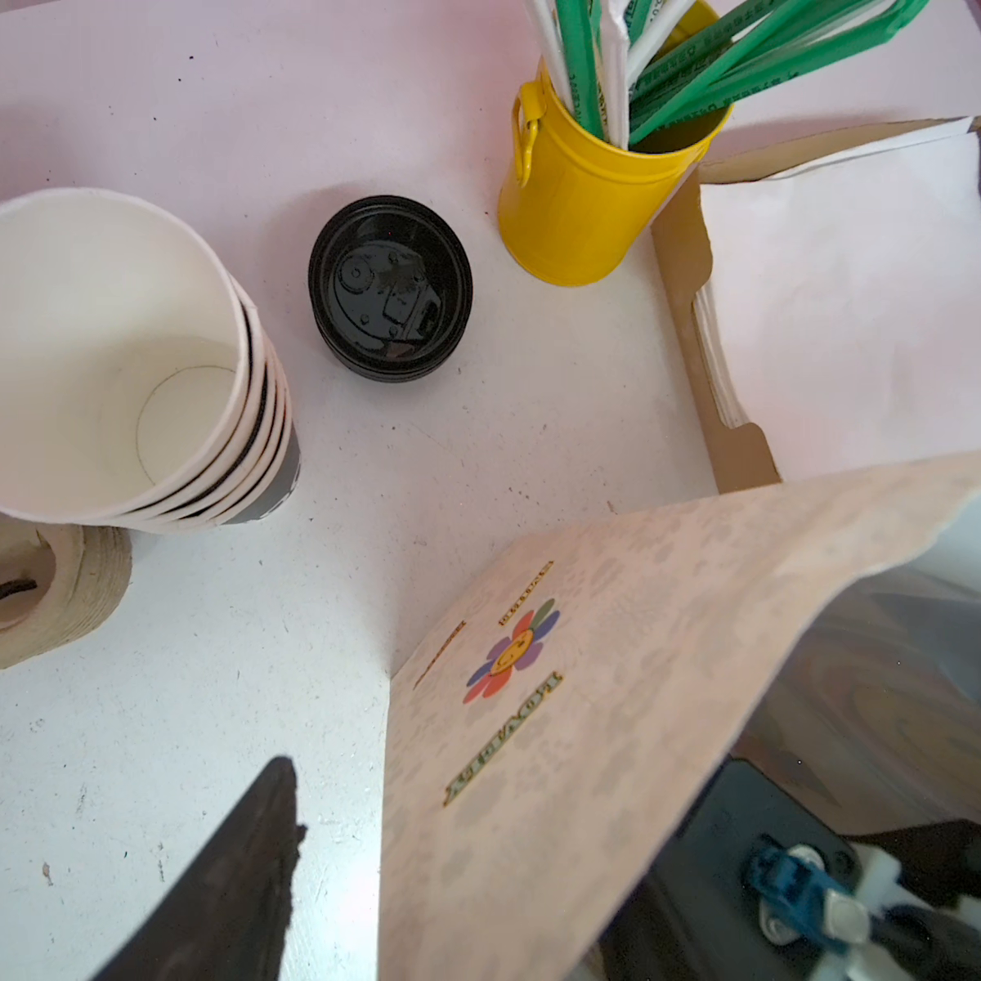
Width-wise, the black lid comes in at 0.09 m.
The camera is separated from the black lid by 0.32 m.
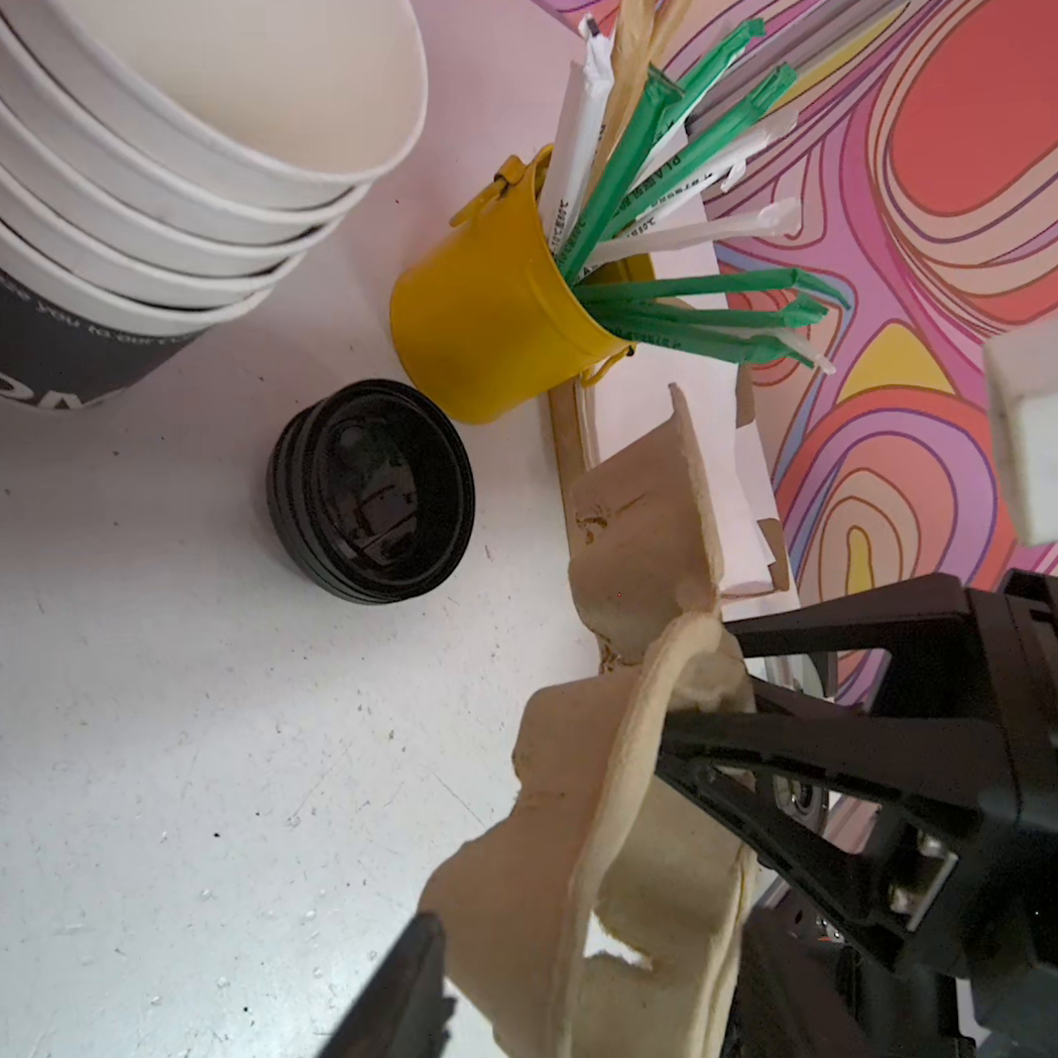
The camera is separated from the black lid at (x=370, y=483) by 0.31 m.
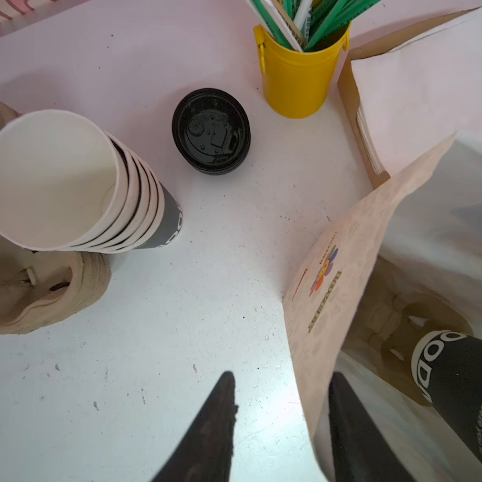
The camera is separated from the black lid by 0.34 m.
